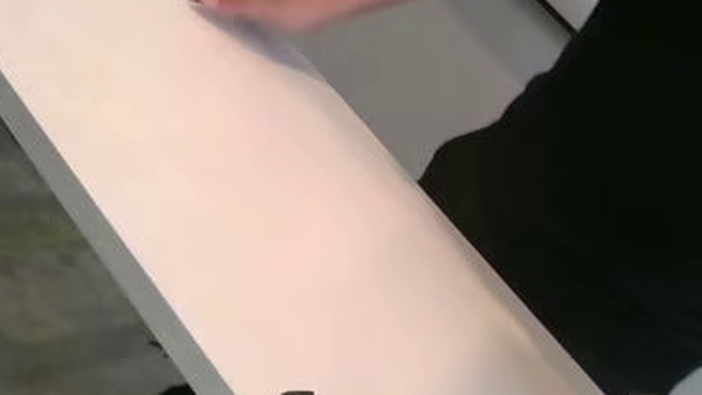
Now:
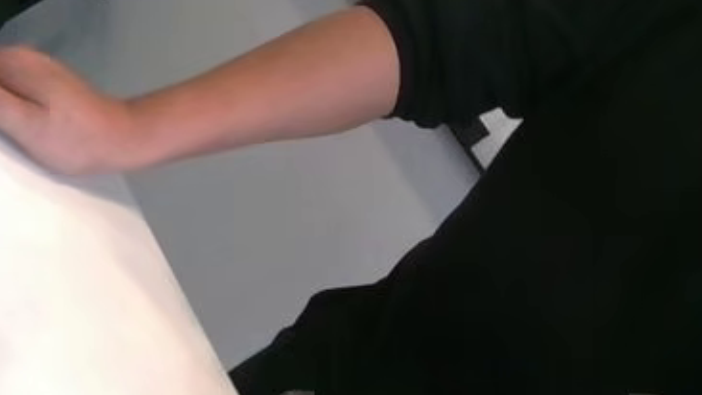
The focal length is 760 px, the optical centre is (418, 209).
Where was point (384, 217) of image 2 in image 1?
[452, 70]
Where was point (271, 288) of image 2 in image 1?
hidden
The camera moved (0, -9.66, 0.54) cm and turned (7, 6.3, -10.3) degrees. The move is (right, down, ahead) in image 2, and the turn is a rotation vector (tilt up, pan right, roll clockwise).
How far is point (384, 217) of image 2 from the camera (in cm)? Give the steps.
Same point in image 1: (452, 70)
Lens distortion: small
With the camera's turn undone = (452, 70) rotated by (-7, -6.3, 10.3) degrees = (385, 165)
Disparity in y = 165 − 217 = -52 px
Pixels from centre = 165 − 209 = -44 px
Depth = (focal length × move down − pixels from centre × move ahead) / disparity = (760 × (-9.66) − (-44) × 0.54) / (-52) = (-7341.6 − (-23.76)) / (-52) = -7317.84 / (-52) = 140.7 cm
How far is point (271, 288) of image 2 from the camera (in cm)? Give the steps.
Same point in image 1: hidden, so can't triangulate
Depth ≈ 145.4 cm
